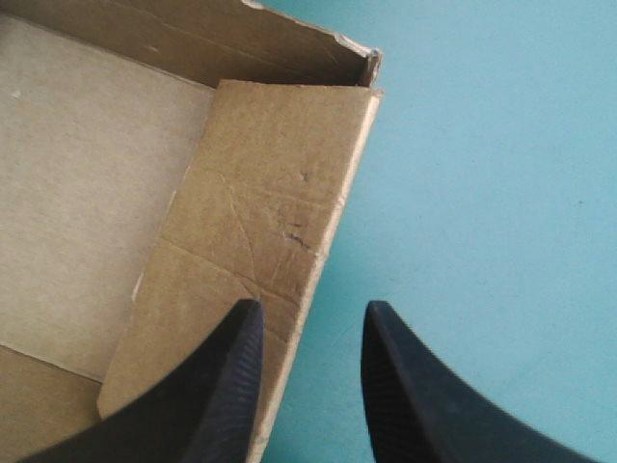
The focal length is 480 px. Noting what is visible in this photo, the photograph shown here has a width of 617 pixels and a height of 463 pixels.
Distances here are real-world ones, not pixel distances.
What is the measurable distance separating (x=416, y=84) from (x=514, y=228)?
0.10m

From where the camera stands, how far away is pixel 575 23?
11.04 inches

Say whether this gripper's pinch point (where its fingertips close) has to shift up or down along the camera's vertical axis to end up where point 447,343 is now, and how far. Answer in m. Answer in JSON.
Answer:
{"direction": "down", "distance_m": 0.044}

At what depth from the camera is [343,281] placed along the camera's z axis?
0.897 ft

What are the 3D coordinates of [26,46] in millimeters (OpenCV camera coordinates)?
(-155, -89, 265)

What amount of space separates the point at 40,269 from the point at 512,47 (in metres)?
0.29

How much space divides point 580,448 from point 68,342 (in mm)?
289

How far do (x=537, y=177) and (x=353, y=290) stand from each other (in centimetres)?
12.4

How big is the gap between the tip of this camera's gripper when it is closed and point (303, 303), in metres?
0.02

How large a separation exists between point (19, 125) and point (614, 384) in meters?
0.36

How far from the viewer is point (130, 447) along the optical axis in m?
0.06

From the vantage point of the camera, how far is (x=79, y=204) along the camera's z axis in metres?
0.26

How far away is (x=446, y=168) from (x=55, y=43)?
0.754 ft

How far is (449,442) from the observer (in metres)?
0.06

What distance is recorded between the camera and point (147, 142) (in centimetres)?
26.6

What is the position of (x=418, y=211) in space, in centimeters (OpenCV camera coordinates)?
(6.4, 0.2, 27.5)

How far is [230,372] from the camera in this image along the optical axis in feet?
0.28

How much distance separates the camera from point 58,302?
26.1 centimetres

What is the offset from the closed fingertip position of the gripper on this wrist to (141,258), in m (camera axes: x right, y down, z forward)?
(-0.093, -0.005, 0.141)

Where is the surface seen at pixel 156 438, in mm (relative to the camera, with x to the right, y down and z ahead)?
(-20, 30, 63)

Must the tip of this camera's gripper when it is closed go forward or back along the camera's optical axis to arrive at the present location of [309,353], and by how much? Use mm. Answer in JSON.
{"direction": "forward", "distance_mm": 149}

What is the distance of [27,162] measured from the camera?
26.4cm
